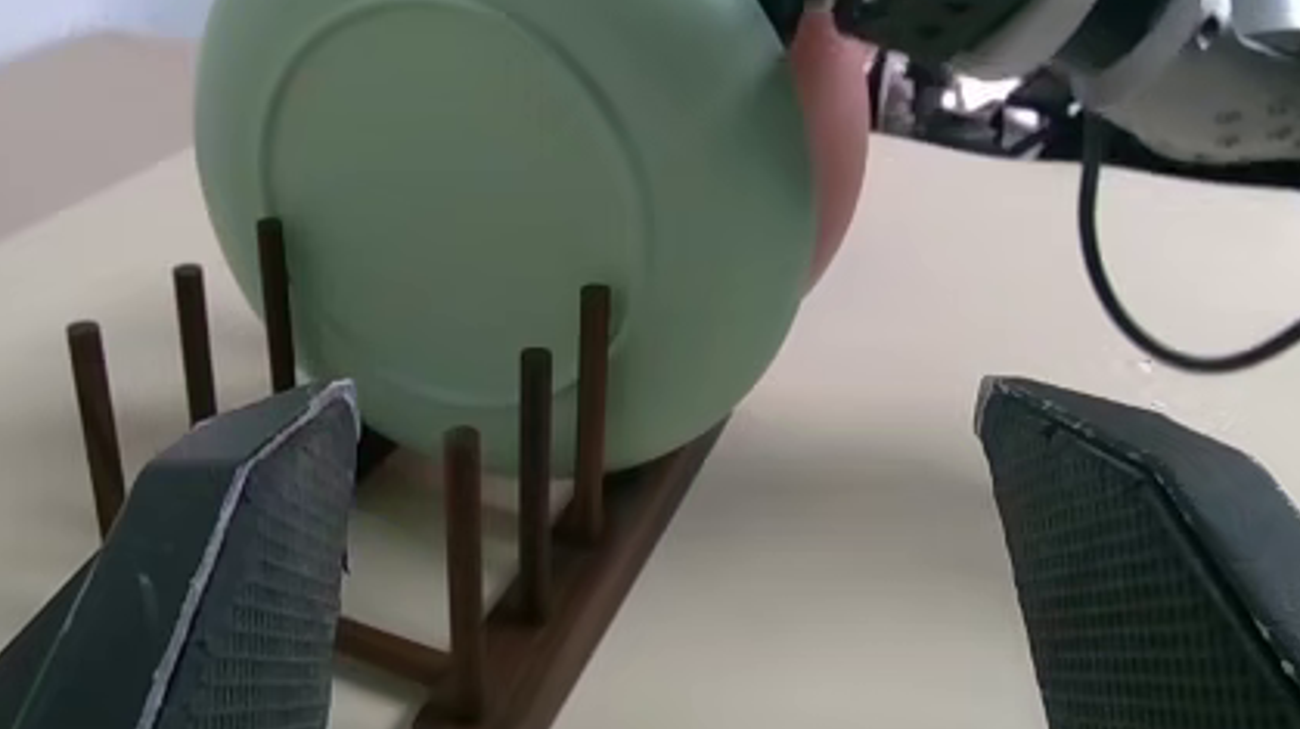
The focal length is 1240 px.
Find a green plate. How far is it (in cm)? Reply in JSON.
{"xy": [488, 76], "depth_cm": 30.1}
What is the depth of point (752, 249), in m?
0.303
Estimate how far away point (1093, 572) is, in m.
0.083
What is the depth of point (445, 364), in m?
0.349
